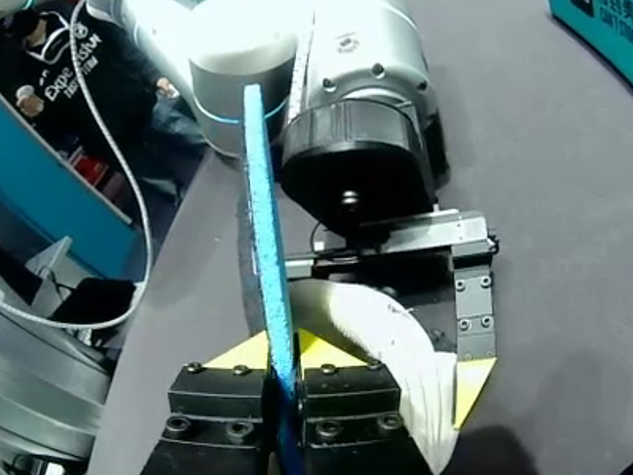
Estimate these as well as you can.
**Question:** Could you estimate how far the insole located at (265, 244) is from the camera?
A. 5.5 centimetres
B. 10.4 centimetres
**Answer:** B

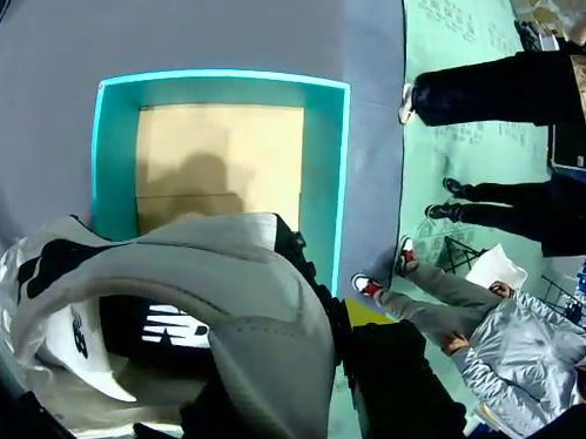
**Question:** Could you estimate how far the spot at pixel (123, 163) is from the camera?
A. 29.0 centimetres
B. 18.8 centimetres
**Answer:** A

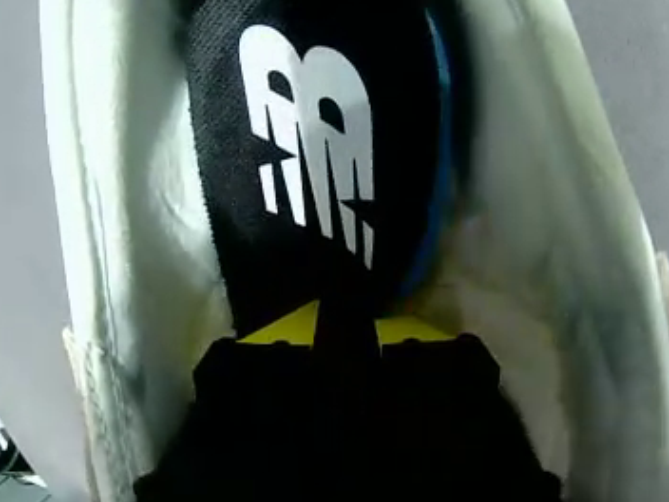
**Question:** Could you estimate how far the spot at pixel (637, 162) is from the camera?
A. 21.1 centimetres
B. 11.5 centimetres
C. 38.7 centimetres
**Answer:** B

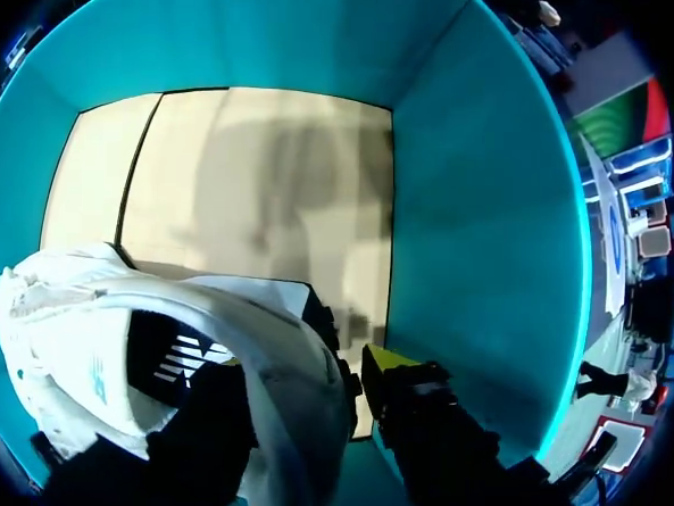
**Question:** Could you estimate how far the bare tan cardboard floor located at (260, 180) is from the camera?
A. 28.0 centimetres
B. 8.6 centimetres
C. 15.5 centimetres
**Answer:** C

